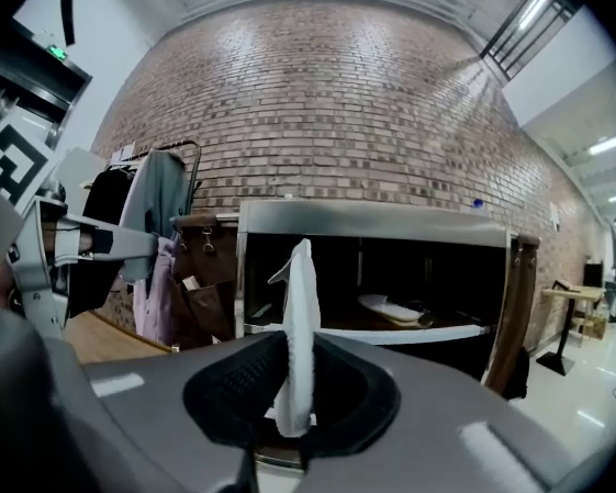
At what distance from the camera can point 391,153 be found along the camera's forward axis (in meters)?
0.84

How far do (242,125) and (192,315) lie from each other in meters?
1.08

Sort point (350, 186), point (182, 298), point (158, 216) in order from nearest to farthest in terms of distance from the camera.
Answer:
point (182, 298), point (158, 216), point (350, 186)

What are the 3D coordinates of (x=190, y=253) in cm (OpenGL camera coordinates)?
(-33.5, -1.9, -41.0)

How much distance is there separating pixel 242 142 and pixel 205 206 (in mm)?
450

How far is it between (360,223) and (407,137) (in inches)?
37.54

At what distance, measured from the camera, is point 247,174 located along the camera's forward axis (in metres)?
0.85

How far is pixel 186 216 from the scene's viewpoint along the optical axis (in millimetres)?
388

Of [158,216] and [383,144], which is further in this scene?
[383,144]

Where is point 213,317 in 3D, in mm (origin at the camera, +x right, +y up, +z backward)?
(-236, -181, -361)

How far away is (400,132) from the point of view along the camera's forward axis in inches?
33.36

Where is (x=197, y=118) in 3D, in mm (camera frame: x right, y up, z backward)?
(-795, 946, -881)

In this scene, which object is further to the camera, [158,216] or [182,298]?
[158,216]

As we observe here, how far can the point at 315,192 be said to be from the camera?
839 mm

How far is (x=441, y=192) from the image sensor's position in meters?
0.82

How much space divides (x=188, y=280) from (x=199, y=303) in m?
0.06

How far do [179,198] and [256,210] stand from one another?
64.7 centimetres

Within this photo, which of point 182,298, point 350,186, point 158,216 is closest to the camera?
point 182,298

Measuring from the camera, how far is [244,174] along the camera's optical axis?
0.85 meters

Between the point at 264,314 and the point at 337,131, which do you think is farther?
the point at 337,131

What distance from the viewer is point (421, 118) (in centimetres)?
85.0

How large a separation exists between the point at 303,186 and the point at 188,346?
33.25 inches

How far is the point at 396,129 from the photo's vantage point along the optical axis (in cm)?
84.9
